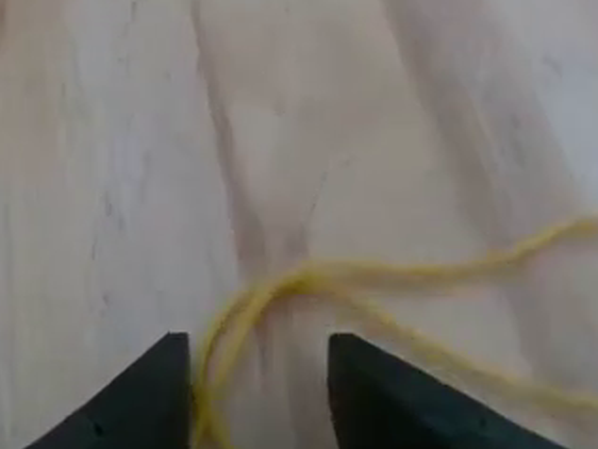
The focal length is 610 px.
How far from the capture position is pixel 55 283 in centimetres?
11.6

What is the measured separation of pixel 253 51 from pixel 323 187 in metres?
0.041

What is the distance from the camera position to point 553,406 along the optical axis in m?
0.113

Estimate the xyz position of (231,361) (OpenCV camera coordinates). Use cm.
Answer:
(-1.3, 2.5, 11.2)

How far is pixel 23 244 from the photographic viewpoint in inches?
4.71

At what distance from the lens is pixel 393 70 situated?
0.149 meters

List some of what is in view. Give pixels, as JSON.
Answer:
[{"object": "yellow rubber band", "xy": [446, 310]}]

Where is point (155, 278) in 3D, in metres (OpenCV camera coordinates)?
(-0.029, 0.011, 0.119)

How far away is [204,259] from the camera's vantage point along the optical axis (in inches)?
4.79

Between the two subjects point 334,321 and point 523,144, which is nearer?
point 334,321

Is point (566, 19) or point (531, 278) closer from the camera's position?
point (531, 278)

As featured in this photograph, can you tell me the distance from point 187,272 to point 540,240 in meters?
0.070

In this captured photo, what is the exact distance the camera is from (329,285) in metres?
0.121

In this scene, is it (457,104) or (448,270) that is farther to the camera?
(457,104)

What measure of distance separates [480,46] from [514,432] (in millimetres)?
107

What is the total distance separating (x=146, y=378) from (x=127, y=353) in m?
0.031

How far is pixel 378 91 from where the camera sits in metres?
0.146

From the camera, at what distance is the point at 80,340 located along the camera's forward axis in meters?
0.111
